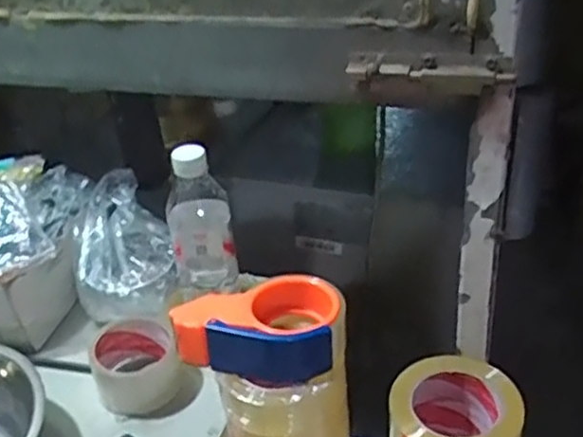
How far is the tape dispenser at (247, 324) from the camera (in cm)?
60.4
